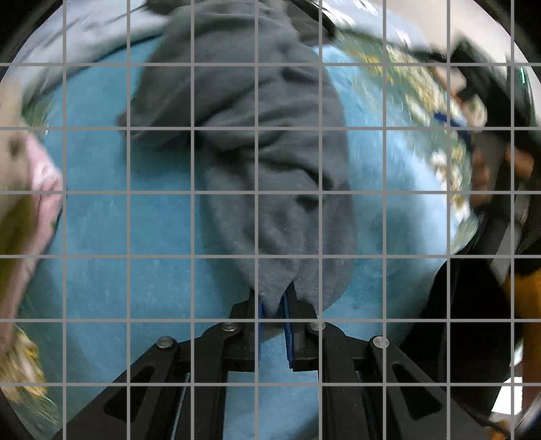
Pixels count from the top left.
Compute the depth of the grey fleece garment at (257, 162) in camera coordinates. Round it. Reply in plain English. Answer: Maybe 5 inches.
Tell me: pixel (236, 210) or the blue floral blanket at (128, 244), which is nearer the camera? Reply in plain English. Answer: It's pixel (236, 210).
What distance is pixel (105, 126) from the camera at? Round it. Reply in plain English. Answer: I'd say 6 inches.
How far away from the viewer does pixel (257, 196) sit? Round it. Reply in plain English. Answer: I'd estimate 5 inches.
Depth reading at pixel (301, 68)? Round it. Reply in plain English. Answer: It's roughly 5 inches from the lens.
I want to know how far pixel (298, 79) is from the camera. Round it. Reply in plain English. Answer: Roughly 5 inches.
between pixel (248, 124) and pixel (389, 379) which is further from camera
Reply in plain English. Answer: I'd go with pixel (248, 124).
